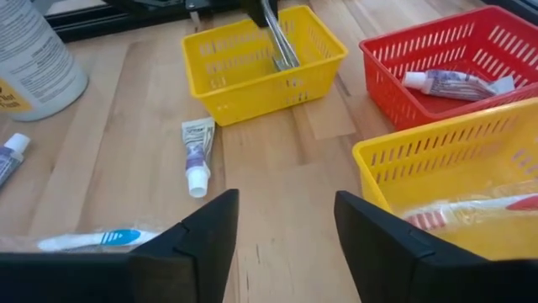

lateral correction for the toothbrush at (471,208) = right
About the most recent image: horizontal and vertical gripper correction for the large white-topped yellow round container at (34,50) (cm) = left by 27; up by 6
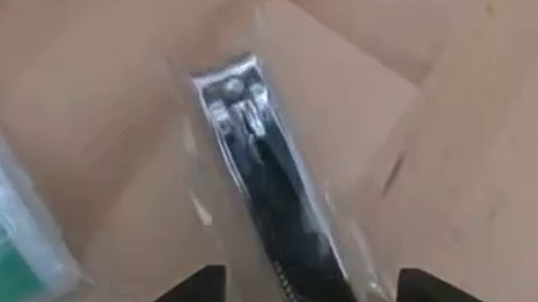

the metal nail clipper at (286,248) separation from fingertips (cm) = 1
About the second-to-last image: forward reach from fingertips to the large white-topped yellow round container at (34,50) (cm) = 22
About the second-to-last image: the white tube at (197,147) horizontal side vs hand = left
